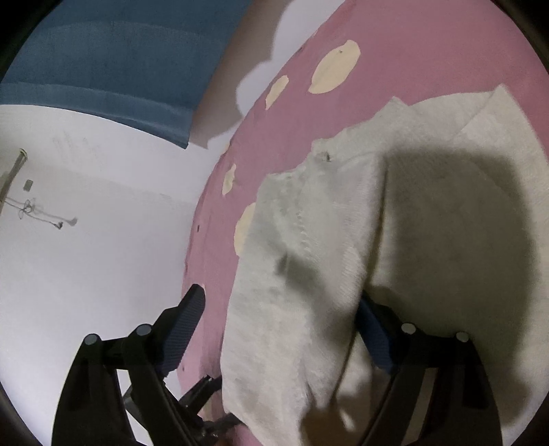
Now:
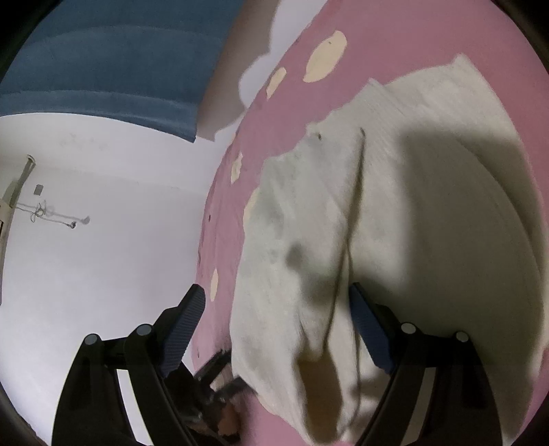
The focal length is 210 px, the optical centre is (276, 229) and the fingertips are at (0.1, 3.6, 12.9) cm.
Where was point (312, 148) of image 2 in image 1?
[317, 168]
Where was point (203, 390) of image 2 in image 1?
[192, 416]
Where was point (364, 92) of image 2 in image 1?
[386, 111]
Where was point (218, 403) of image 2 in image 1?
[211, 438]
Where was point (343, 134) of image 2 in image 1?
[356, 156]
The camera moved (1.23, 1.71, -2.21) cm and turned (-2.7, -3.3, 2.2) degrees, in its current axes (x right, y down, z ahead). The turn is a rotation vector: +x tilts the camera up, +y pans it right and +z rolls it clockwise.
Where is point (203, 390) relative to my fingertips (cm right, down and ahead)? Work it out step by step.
In image 1: (192, 416)
Lens distortion: too large to triangulate
Depth by eye ≈ 22.7 cm
Right of the camera ≈ -10.8 cm
Down from the camera ≈ 23.6 cm
Offset = (right, down, depth) - fingertips = (-10.8, 23.6, 22.7) - (0.1, 3.6, 12.9) = (-10.9, 20.0, 9.8) cm
Between the fingers? no
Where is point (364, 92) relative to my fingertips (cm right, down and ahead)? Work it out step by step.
In image 1: (386, 111)
Lens distortion: significant, but it mostly cancels in the depth
With the camera's turn undone = (386, 111) rotated by (2.7, 3.3, -2.2) degrees = (400, 89)
Parallax in x = 400 - 364 = 36 px
Pixels from centre = 400 - 276 = 124 px
Depth = (focal length * move right - pixels from centre * move ahead) / parallax = (210 * 1.23 - 124 * (-2.21)) / 36 = (258.3 - (-274.04)) / 36 = 532.34 / 36 = 14.8 cm
Right of the camera ≈ 8.0 cm
Down from the camera ≈ -12.5 cm
Offset = (right, down, depth) - fingertips = (8.0, -12.5, 14.8) - (0.1, 3.6, 12.9) = (7.9, -16.1, 1.9) cm
Between the fingers? no
